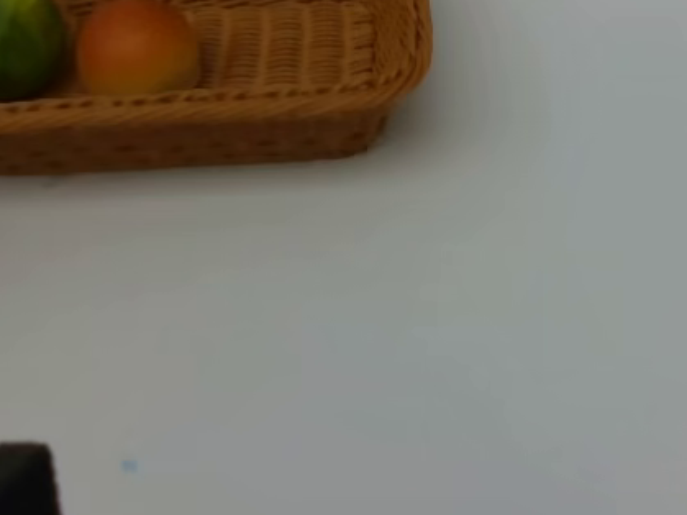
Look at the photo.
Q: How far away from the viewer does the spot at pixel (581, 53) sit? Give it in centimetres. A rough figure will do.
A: About 58 cm from the camera.
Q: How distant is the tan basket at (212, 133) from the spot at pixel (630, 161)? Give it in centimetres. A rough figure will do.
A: That's roughly 22 cm.
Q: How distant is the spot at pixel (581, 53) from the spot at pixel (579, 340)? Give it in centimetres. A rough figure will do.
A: About 21 cm, straight-line.
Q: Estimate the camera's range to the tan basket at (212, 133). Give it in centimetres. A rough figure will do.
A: The depth is 51 cm.
